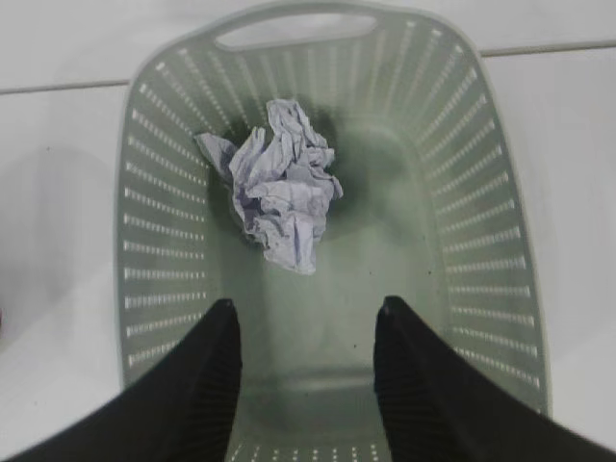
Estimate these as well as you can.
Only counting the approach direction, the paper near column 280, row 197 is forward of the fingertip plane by 9.7cm.
